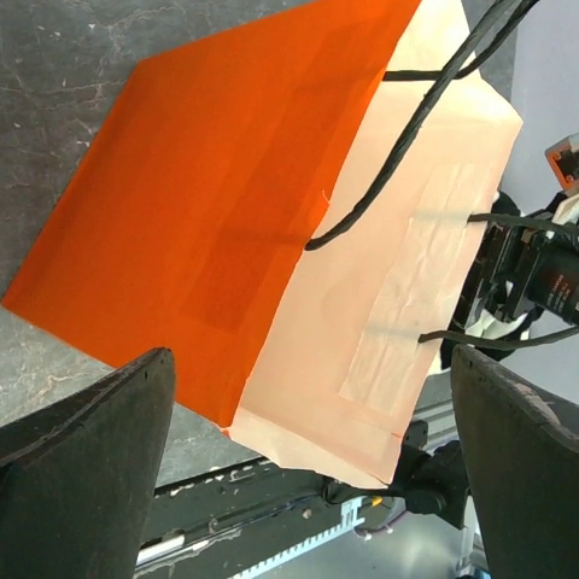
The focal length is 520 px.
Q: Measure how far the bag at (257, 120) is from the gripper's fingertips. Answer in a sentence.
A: Distance is 14.2 centimetres.
